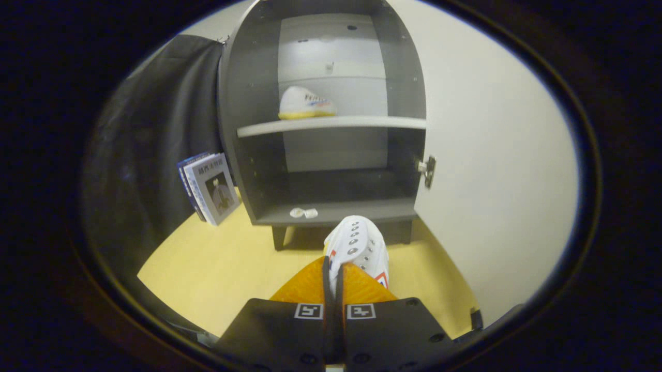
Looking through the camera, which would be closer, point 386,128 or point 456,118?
point 456,118

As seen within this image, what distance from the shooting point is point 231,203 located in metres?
0.57

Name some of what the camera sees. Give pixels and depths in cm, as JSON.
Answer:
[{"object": "yellow sole", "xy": [297, 115], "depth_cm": 25.7}]

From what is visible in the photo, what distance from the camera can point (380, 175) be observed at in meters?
0.49

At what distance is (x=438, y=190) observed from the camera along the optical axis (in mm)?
236

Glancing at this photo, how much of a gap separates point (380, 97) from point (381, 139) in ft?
0.52

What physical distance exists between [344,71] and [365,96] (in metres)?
0.12

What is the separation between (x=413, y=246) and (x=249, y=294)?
410mm

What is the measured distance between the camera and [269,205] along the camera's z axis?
1.209 feet

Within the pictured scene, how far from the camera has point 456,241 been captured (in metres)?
0.19

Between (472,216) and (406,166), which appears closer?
(472,216)

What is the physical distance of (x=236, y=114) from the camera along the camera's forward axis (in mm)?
228

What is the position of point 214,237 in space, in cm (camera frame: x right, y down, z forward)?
(-38.9, 16.5, 42.6)

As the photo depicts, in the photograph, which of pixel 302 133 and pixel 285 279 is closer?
pixel 285 279

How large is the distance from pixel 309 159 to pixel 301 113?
29.6 centimetres

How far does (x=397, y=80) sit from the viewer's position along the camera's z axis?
31.9 cm

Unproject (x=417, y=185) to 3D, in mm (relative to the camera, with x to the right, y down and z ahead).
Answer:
(168, -18, 321)

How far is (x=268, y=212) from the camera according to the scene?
343mm
